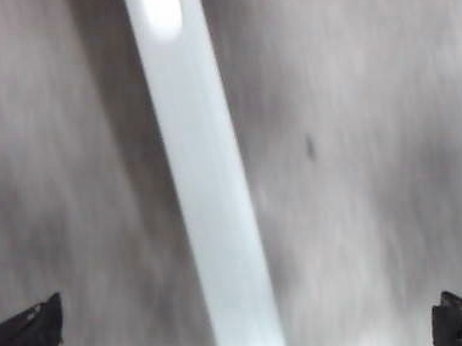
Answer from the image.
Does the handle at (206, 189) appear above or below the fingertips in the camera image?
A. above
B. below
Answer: A
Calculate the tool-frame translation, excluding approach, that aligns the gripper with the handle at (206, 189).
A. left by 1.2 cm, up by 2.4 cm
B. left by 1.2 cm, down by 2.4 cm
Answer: A
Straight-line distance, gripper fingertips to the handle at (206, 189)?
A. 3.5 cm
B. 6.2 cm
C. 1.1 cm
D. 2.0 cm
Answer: A
